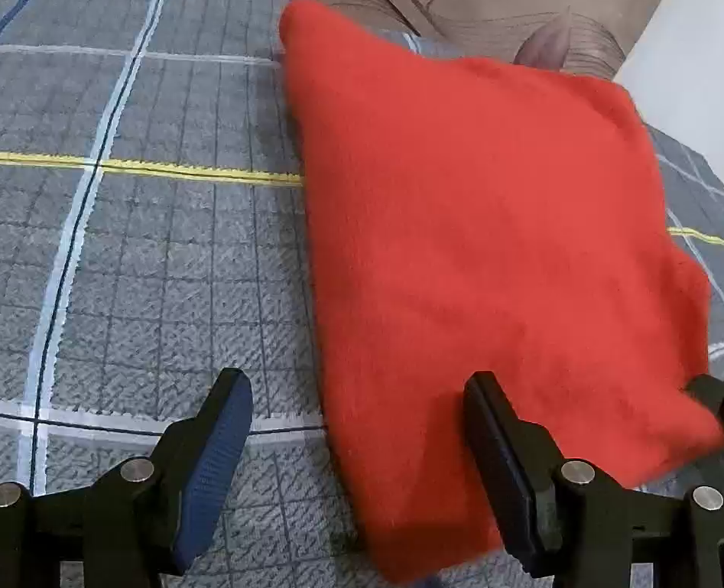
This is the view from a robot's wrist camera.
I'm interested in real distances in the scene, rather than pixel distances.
(1) Could you work out the distance between the spot at <73, 29> and the spot at <394, 390>? Tell me briefly.
Solution: approx 280 mm
(2) Could you work out the distance between the spot at <215, 118> and the spot at <537, 485>? Tell me briefly.
Solution: approx 202 mm
(3) Could you work out the distance between the spot at <240, 169> and the spot at <600, 6>? Tell me briefly.
Solution: approx 391 mm
(4) Guess how far the spot at <73, 29> is from the lens. Tell me briefly.
Solution: Approximately 216 mm.
(5) Is the spot at <600, 6> farther from the camera than the spot at <215, 118>?
Solution: yes
